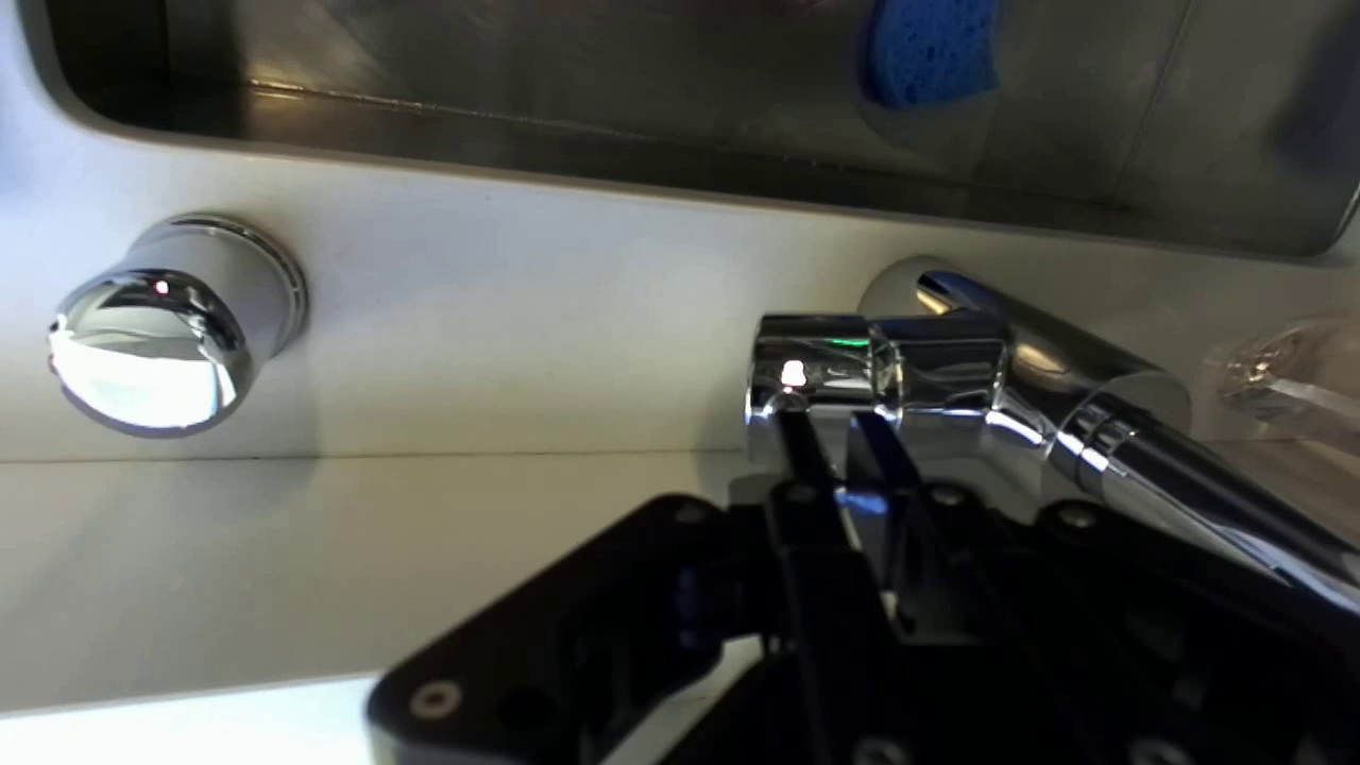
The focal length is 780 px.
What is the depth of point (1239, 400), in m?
0.402
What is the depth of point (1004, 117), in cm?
48.8
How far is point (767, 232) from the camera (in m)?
0.277
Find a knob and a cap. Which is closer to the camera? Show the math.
Knob: at (813, 368), depth ≈ 22.4 cm
Cap: at (175, 324), depth ≈ 17.7 cm
Depths: 17.7 < 22.4
Closer to the camera: cap
